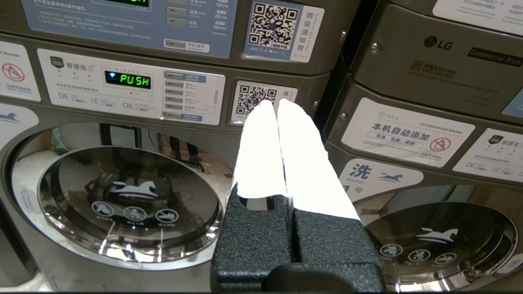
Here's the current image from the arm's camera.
| the QR sticker seen at (273, 19) est. width | 0.063 meters. |
